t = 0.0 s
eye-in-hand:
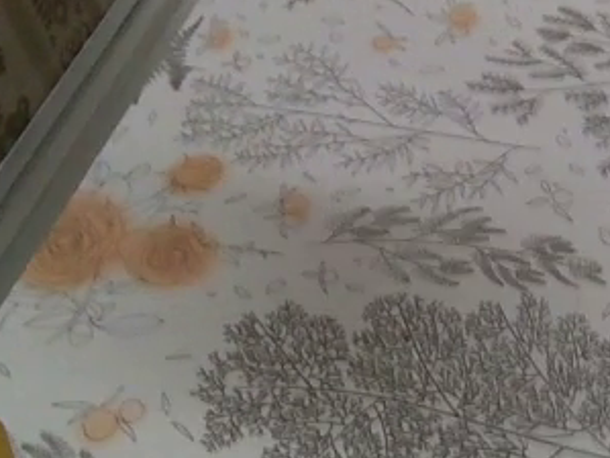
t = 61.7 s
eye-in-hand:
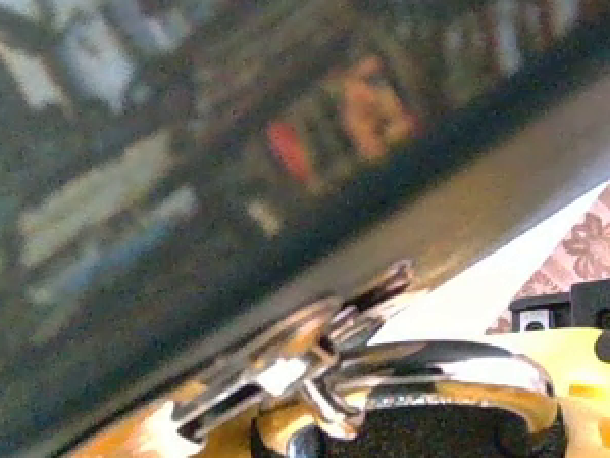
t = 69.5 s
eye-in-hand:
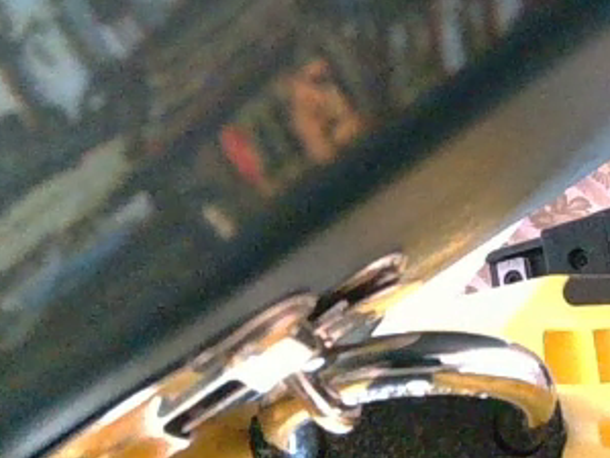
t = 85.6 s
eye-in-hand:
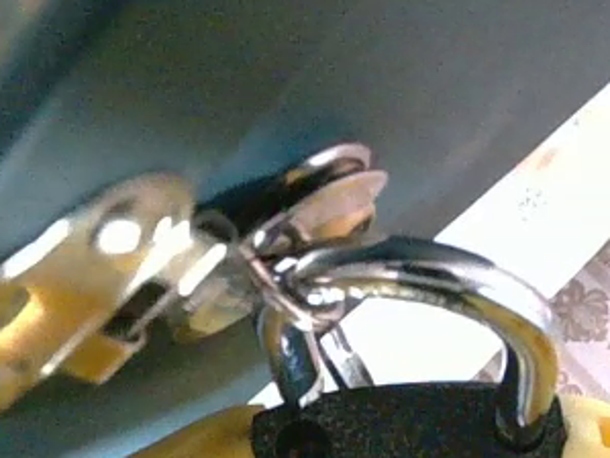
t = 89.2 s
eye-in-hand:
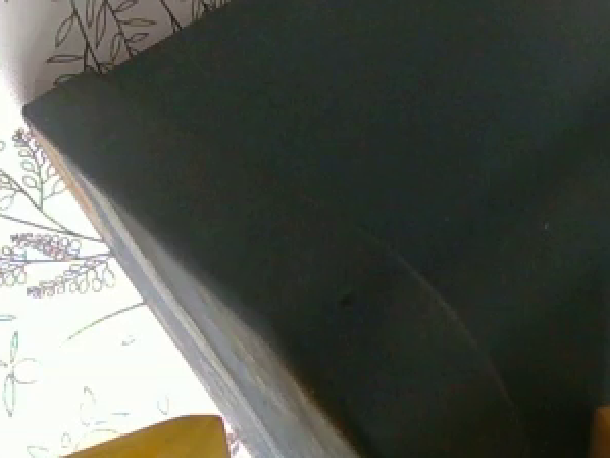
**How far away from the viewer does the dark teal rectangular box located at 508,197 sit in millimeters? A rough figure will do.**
82 millimetres

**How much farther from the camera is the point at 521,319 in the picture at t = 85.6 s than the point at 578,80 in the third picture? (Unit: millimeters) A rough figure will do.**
21 millimetres

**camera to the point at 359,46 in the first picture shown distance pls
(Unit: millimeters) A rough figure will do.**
371 millimetres

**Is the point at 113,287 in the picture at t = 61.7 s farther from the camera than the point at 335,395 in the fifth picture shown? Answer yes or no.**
no

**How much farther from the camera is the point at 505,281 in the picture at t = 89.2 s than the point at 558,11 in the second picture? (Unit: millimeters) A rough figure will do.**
29 millimetres

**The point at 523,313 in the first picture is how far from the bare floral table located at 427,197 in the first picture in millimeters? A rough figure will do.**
62 millimetres

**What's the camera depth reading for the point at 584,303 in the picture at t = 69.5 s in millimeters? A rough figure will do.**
154 millimetres

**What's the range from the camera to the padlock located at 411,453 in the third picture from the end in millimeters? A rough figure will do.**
80 millimetres

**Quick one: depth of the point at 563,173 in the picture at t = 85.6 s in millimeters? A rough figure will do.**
545 millimetres

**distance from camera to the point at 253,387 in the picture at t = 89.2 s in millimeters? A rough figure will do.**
112 millimetres

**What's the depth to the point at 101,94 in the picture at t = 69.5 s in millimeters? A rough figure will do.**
50 millimetres

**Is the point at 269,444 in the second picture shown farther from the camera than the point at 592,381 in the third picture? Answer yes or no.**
no

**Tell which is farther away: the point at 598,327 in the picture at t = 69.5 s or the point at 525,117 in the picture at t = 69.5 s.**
the point at 598,327 in the picture at t = 69.5 s

